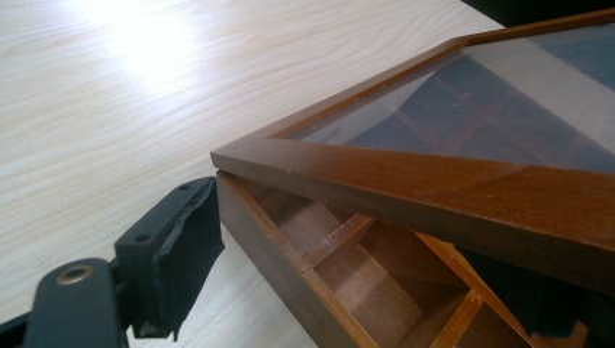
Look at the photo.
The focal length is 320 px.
distance camera point (251, 322)
Report lengths in mm. Roughly is fine.
175
In the actual world, point (264, 299) is how far from point (153, 325) in mm? Roughly is fine.
125
In terms of distance from the camera, does point (264, 299) exceed point (168, 45)? Write 1 for yes and 0 for no.
0
What's the spatial distance between point (57, 61) and point (168, 45) in mm? Roughly is fine.
90
